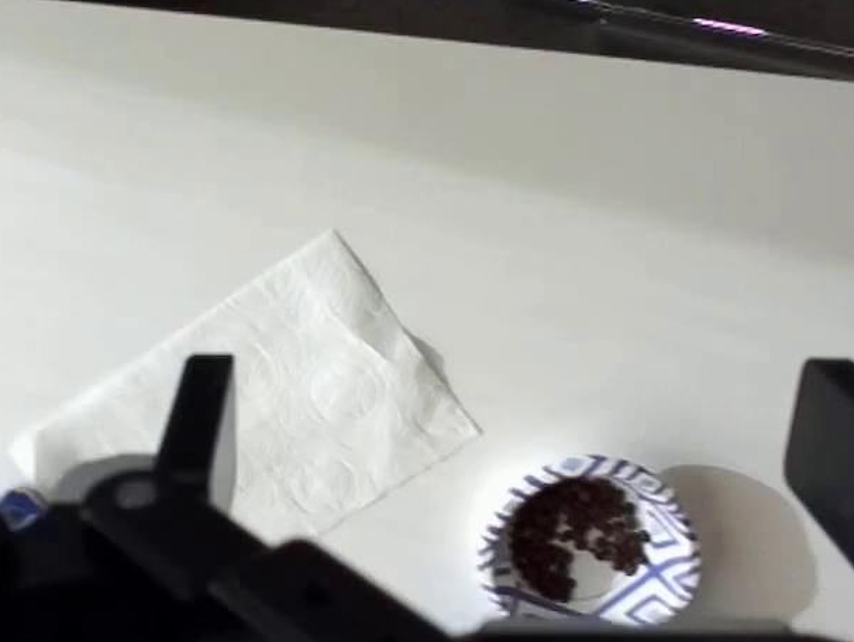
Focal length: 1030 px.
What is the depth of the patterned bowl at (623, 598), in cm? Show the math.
Actual size ≈ 14.3 cm
Edge pixels: (487, 530), (696, 546)
Size in pixels = √((696 − 487)² + (546 − 530)²) = 210 px
Distance = focal length × actual size / size in pixels = 1030 × 14.3 / 210 = 70.1 cm
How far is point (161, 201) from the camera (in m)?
0.69
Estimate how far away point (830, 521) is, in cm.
14.9
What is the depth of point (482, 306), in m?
0.70
